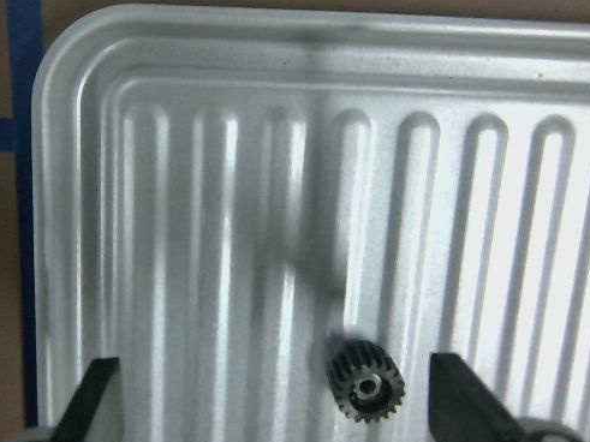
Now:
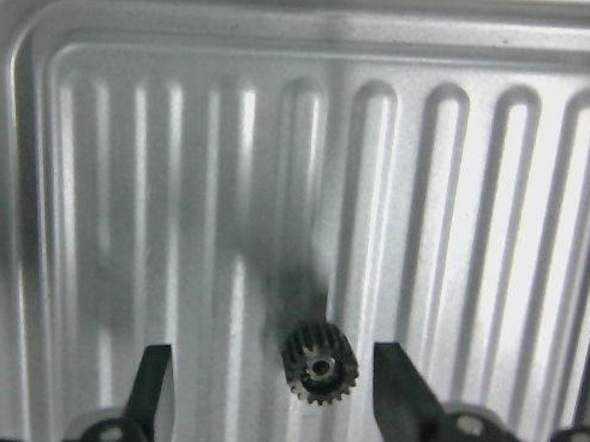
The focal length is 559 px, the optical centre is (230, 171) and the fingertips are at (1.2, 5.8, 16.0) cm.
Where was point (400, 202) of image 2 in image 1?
[443, 226]
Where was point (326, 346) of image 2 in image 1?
[373, 365]
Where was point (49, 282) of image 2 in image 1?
[106, 303]
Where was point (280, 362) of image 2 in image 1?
[327, 382]
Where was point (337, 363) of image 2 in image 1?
[383, 382]
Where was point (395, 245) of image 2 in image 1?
[438, 268]
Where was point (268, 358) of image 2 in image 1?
[315, 378]
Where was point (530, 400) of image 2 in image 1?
[569, 419]
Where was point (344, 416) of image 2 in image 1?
[388, 435]
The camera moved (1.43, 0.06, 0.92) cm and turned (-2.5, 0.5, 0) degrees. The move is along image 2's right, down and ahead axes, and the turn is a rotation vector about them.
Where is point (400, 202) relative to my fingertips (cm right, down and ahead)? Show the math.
Same point in image 1: (443, 226)
Lens distortion: small
With the camera's turn undone = (443, 226) rotated by (2.5, -0.5, 0) degrees = (437, 201)
Shift in x = 437 - 400 = 37 px
Pixels from centre = 437 - 230 = 207 px
Depth = (focal length * move right - pixels from centre * move ahead) / shift = (559 * 1.43 - 207 * 0.92) / 37 = (799.37 - 190.44) / 37 = 608.93 / 37 = 16.5 cm
Right of the camera = (x - centre x) * depth / focal length = (400 - 230) * 16.5 / 559 = 5.0 cm
Down from the camera = (y - centre y) * depth / focal length = (202 - 171) * 16.5 / 559 = 0.9 cm
Offset = (right, down, depth) - fingertips = (5.0, 0.9, 16.5) - (1.2, 5.8, 16.0) = (3.8, -4.9, 0.5) cm
Would the fingertips close on that exact spot? no
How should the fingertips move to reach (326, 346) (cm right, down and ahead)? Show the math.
Same point in image 1: (373, 365)
Lens distortion: small
With the camera's turn undone = (373, 365) rotated by (2.5, -0.5, 0) degrees = (366, 338)
Shift in x = 366 - 326 = 40 px
Pixels from centre = 366 - 230 = 136 px
Depth = (focal length * move right - pixels from centre * move ahead) / shift = (559 * 1.43 - 136 * 0.92) / 40 = (799.37 - 125.12) / 40 = 674.25 / 40 = 16.9 cm
Right of the camera = (x - centre x) * depth / focal length = (326 - 230) * 16.9 / 559 = 2.9 cm
Down from the camera = (y - centre y) * depth / focal length = (346 - 171) * 16.9 / 559 = 5.3 cm
Offset = (right, down, depth) - fingertips = (2.9, 5.3, 16.9) - (1.2, 5.8, 16.0) = (1.7, -0.5, 0.9) cm
Would the fingertips close on that exact spot? maybe
